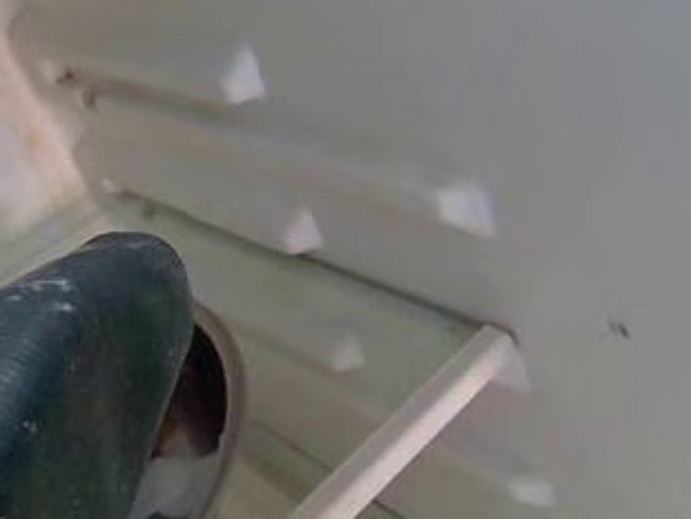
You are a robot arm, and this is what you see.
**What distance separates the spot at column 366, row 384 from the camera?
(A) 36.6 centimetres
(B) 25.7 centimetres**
A

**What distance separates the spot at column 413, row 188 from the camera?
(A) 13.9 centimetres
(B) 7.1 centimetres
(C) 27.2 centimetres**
C

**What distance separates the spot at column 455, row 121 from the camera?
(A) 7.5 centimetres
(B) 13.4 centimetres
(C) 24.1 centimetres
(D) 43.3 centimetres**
C

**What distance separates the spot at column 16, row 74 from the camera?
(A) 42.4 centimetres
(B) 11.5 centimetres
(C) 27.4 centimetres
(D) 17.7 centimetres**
A

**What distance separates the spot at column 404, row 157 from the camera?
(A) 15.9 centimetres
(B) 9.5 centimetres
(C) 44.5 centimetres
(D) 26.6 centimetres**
D

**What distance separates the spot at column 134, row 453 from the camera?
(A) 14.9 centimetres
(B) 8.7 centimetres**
B

